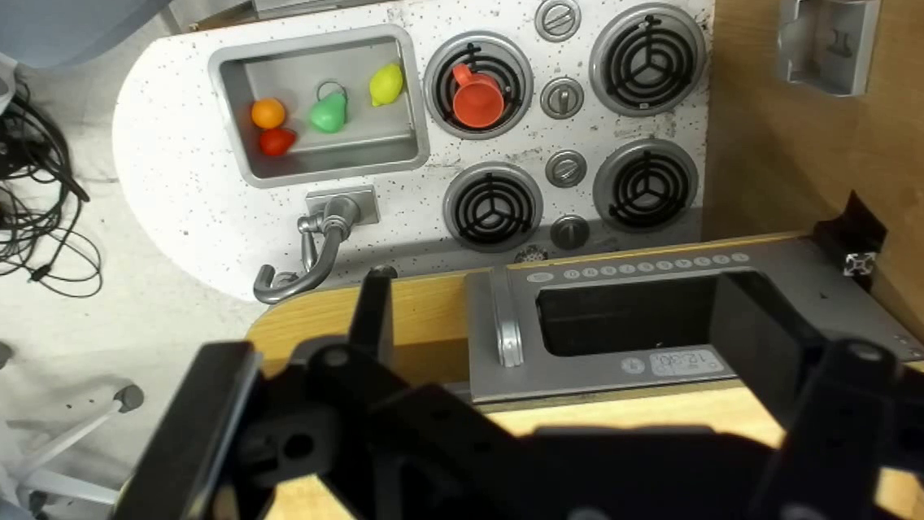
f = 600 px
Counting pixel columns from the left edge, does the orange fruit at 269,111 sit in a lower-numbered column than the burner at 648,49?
yes
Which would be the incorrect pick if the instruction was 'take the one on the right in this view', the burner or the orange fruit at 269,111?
the orange fruit
